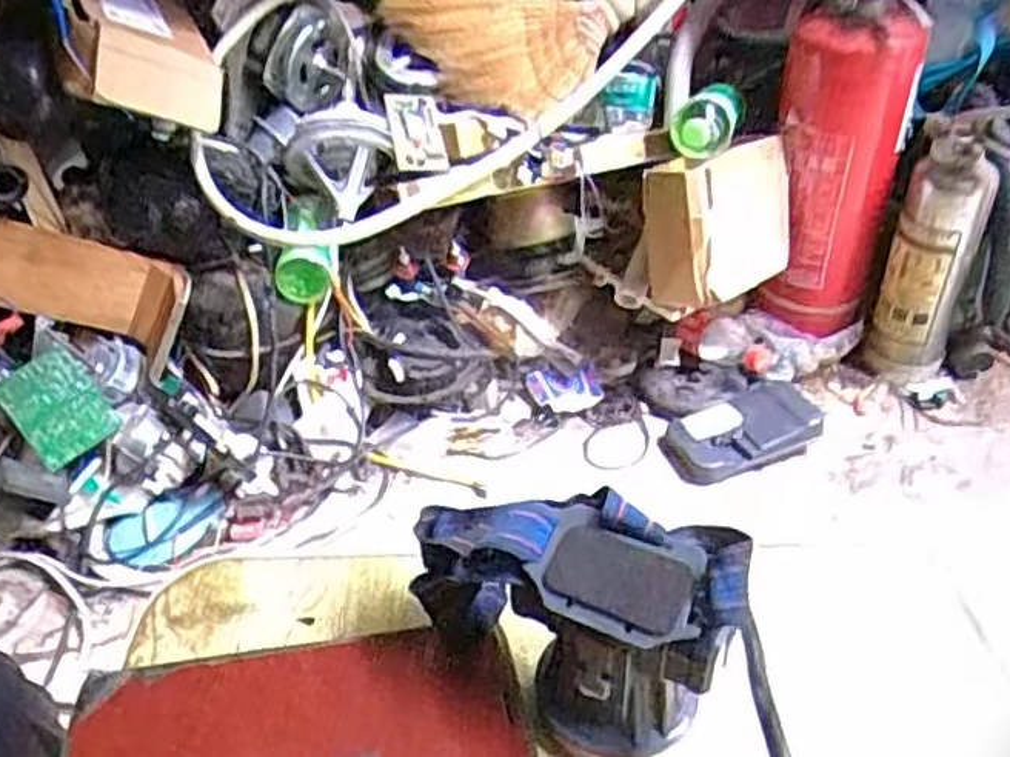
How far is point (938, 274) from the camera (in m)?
1.086
